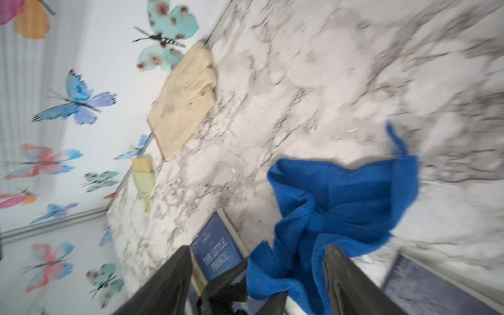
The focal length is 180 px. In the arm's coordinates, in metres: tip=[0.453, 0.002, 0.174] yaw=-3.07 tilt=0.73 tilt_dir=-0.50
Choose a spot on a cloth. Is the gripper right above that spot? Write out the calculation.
Cloth: pixel (340, 199)
Spot straight below the gripper: (329, 191)
Gap right in the picture ≈ 0.013 m
Gap up in the picture ≈ -0.008 m
Picture right, in the arm's axes = (cos(yaw), sin(yaw)) = (cos(-3.07), sin(-3.07)) = (-0.997, -0.072)
Picture up, in the arm's axes = (-sin(yaw), cos(yaw)) = (0.072, -0.997)
Move = gap right × picture right + gap up × picture up = 0.013 × (-0.997, -0.072) + (-0.008) × (0.072, -0.997) = (-0.014, 0.007) m
Target = tip + move = (0.453, 0.002) + (-0.014, 0.007) = (0.439, 0.009) m
Distance to move = √((-0.014)² + 0.007²) = 0.016 m
Lined up (within 0.02 m)? 0.016 < 0.02, so yes
